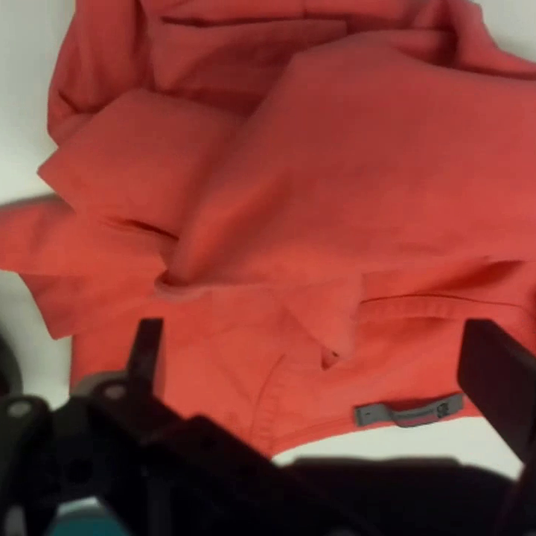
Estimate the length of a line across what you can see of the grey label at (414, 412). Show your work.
Physical span ≈ 6.7 cm
Edge pixels: (355, 420), (463, 406)
Span in pixels = √((463 − 355)² + (420 − 406)²) = 109 px
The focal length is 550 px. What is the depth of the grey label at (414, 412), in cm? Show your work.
Depth = focal length × physical span ÷ span in pixels = 550 × 6.7 ÷ 109 = 33.8 cm
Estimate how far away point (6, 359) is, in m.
0.314
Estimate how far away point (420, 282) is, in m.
0.311
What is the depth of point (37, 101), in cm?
26.9
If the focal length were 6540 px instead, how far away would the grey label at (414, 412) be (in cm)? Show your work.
Depth = focal length × physical span ÷ span in pixels = 6540 × 6.7 ÷ 109 = 402.0 cm
